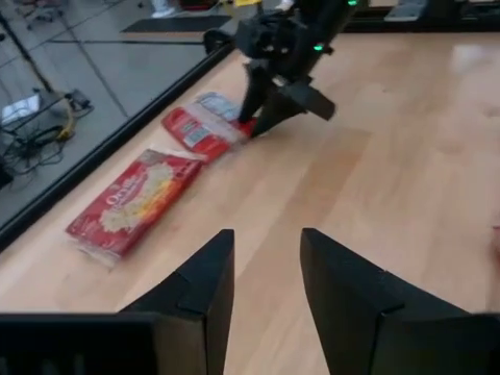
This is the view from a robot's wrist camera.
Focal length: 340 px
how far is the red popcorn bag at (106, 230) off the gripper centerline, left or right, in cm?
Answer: left by 15.9 cm
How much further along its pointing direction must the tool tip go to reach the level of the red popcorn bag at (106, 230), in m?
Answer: 0.244 m
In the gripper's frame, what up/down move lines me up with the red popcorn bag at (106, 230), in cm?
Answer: down by 11.5 cm
